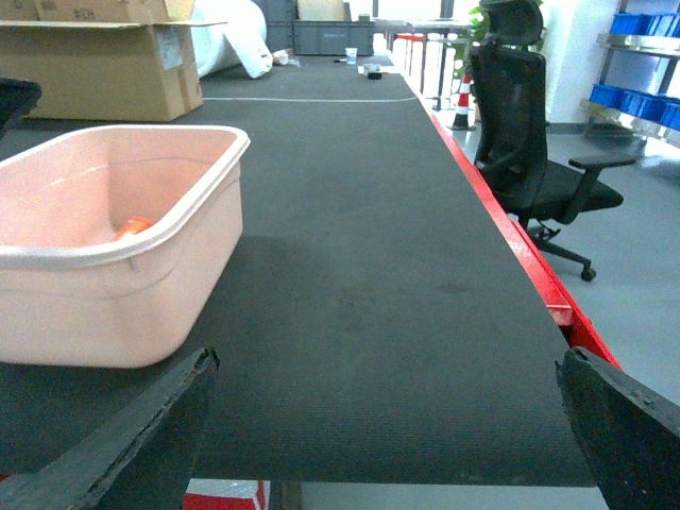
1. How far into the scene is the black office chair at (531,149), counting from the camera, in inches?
Roughly 61.4 inches.
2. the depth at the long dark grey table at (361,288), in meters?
Roughly 0.504 meters.
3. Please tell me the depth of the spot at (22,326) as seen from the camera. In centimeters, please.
Roughly 34.0 centimeters.
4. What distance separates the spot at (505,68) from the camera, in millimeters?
Roughly 1491 millimeters.
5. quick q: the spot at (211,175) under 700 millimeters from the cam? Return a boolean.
True
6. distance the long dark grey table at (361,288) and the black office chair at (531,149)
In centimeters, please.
Roughly 133.0 centimeters.
